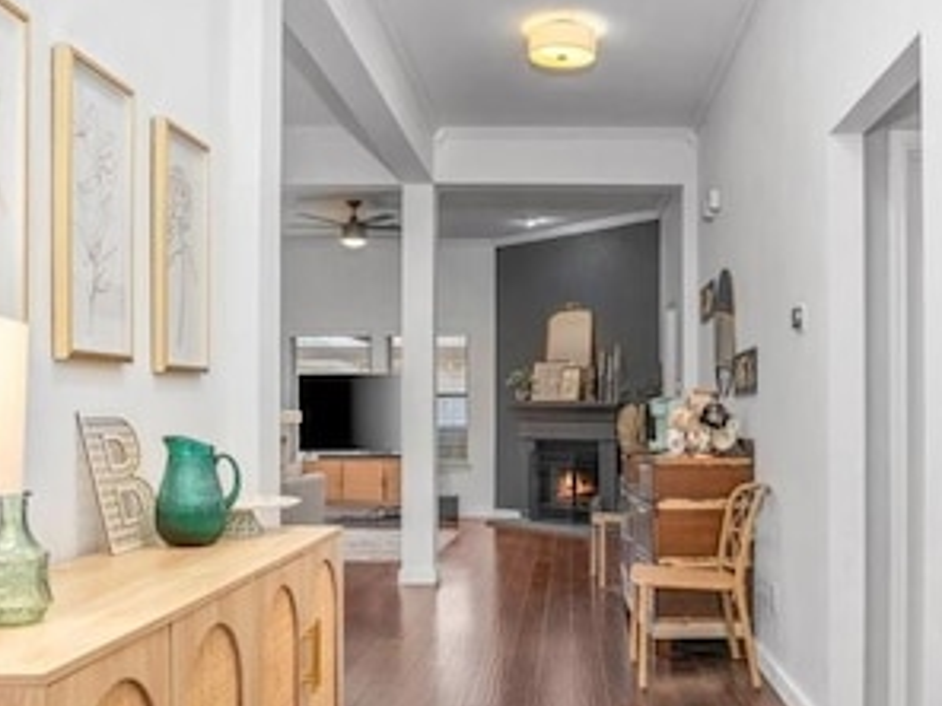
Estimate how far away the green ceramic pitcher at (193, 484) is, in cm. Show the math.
Edges: (198, 438), (198, 547)
Actual span ≈ 23.3 cm
Span in pixels = 547 - 438 = 109 px
Focal length ≈ 1060 px
Distance from the camera = focal length * actual span / span in pixels = 1060 * 23.3 / 109 = 226.6 cm
